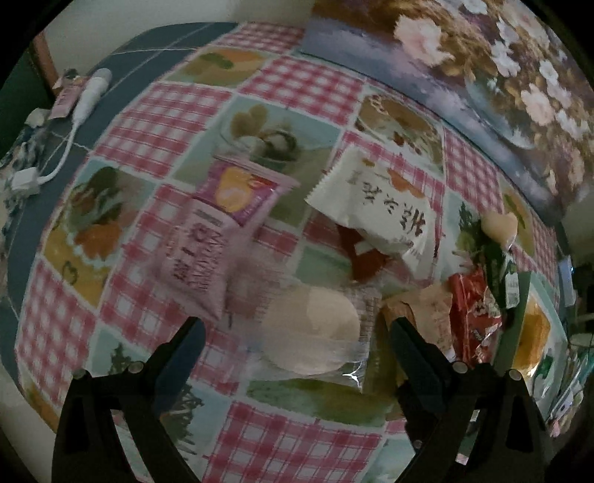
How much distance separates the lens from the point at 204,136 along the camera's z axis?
0.17m

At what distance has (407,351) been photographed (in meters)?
0.09

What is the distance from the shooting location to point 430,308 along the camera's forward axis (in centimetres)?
12.6

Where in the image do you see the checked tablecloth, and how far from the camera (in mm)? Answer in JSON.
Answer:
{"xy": [156, 123], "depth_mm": 172}

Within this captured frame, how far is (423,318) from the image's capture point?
123 mm

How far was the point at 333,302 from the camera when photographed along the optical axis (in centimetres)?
11.6

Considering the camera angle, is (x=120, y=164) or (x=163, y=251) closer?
(x=163, y=251)

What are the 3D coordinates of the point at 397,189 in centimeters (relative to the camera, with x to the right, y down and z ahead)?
(6.6, -4.3, 13.4)

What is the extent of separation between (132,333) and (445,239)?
0.908 ft

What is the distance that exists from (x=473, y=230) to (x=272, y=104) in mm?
251

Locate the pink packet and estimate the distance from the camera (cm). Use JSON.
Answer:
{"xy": [201, 256], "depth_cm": 11.5}

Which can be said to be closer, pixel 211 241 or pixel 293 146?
pixel 211 241

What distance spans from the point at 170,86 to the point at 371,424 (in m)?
0.40

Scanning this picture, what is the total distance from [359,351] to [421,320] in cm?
4.6

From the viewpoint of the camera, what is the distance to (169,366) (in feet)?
0.23

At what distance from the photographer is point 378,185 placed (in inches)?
5.28

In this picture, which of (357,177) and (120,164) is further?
(120,164)

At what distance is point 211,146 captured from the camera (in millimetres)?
172

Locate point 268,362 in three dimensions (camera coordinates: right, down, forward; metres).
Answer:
(-0.018, 0.071, 0.139)
